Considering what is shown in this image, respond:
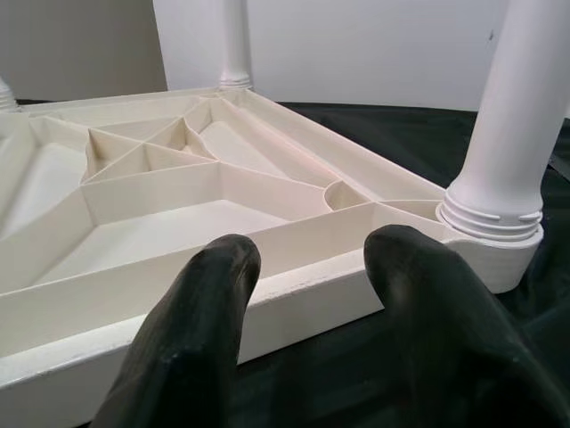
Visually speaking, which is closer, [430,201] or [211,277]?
[211,277]

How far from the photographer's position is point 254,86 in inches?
21.76

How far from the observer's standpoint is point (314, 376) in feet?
0.45

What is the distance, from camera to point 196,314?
62mm

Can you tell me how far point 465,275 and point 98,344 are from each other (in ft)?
0.36

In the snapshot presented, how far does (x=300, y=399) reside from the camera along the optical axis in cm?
13.1

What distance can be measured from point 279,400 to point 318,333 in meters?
0.03

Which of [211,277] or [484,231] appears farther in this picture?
[484,231]

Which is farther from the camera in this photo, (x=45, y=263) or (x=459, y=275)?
(x=45, y=263)

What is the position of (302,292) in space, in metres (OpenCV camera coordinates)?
(0.007, 0.032, 0.138)

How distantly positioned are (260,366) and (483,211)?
4.74 inches

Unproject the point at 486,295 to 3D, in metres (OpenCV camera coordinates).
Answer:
(0.036, 0.015, 0.064)

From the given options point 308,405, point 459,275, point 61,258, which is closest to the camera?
point 459,275

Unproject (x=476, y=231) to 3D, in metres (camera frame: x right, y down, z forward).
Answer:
(0.089, 0.010, 0.166)

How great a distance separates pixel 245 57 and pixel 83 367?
507mm

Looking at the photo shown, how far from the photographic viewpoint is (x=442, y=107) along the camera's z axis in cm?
53.2

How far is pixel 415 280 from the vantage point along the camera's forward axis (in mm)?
73

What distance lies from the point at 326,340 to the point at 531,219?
0.358ft

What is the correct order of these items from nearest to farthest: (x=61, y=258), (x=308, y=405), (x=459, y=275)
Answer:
(x=459, y=275)
(x=308, y=405)
(x=61, y=258)

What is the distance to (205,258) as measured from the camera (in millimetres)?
78

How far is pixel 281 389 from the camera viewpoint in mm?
134

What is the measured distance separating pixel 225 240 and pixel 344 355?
8.4cm

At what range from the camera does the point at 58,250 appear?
0.600ft
